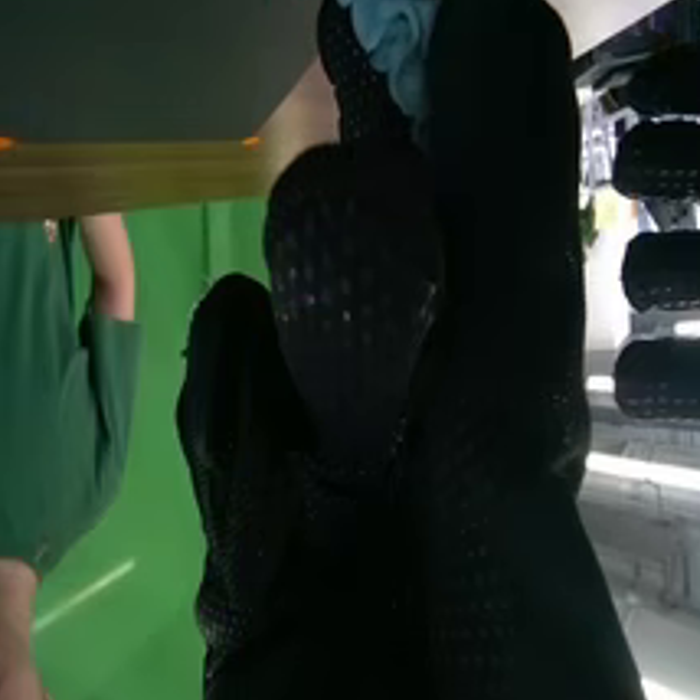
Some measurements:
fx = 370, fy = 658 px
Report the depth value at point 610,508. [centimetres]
318.0 cm.
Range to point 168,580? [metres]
1.233 m.
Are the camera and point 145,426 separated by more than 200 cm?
No.
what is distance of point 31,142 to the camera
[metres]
0.192 m.
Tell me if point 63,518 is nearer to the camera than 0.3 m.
No.
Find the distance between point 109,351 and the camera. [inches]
25.6 in.
